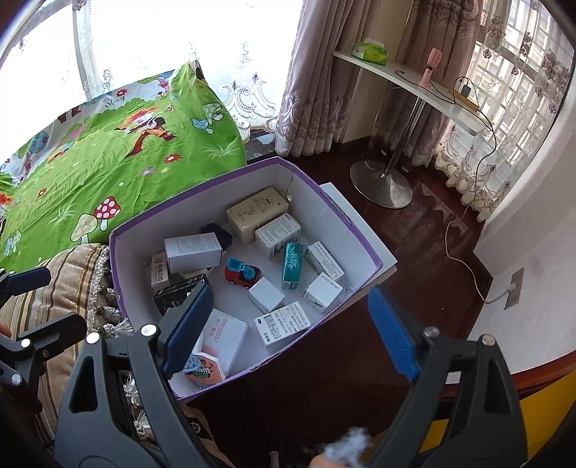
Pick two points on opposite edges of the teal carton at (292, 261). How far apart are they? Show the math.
True span: about 7.6 cm
Opposite edges: (289, 289), (295, 242)
Span in the image = sqrt((295 - 289)^2 + (289 - 242)^2) = 47 px
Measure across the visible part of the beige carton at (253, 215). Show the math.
True span: about 10.4 cm
Opposite edges: (233, 229), (283, 196)
Span in the image = sqrt((283 - 233)^2 + (229 - 196)^2) = 60 px
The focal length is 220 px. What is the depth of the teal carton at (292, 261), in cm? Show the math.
Depth = focal length * true span / span in the image = 220 * 7.6 / 47 = 35.6 cm
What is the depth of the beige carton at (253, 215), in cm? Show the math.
Depth = focal length * true span / span in the image = 220 * 10.4 / 60 = 38.1 cm
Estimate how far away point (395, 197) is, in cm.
120.9
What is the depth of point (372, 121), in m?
1.369
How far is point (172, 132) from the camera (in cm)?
39.8
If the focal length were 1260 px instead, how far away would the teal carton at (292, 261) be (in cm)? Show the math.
Depth = focal length * true span / span in the image = 1260 * 7.6 / 47 = 203.7 cm
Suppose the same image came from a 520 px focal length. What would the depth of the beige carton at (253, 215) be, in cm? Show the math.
Depth = focal length * true span / span in the image = 520 * 10.4 / 60 = 90.1 cm
